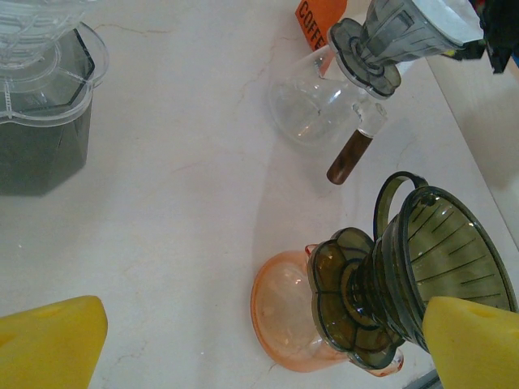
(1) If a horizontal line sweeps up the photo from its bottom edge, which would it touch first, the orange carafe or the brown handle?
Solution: the orange carafe
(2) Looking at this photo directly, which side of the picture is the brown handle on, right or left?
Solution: right
